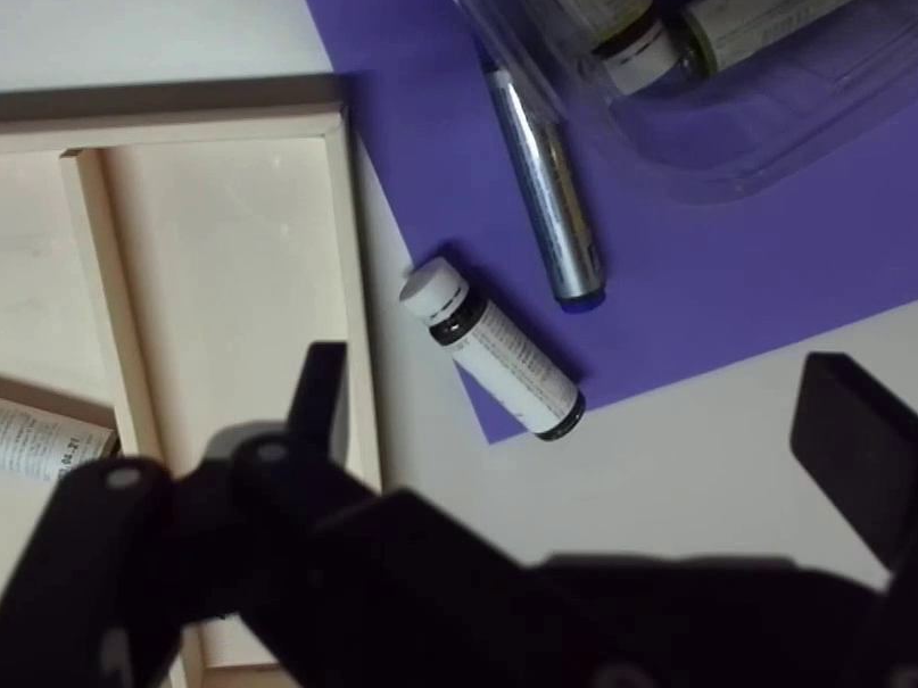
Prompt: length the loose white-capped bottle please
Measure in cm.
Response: 8.1cm

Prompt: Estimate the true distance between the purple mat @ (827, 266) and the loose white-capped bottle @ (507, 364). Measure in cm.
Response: 12.5cm

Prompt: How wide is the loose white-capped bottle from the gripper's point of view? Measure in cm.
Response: 2.4cm

